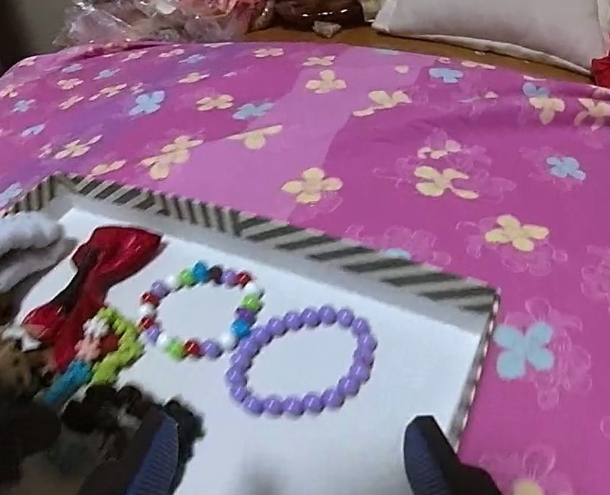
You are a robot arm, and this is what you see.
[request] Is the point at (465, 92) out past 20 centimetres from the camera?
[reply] Yes.
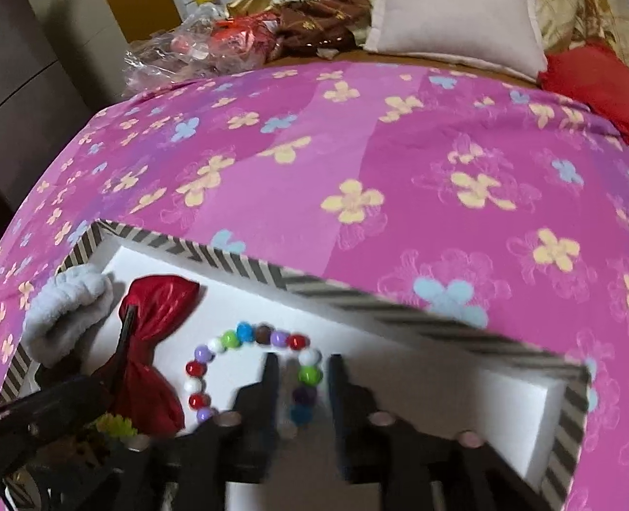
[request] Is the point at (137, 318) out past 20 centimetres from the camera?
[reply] No.
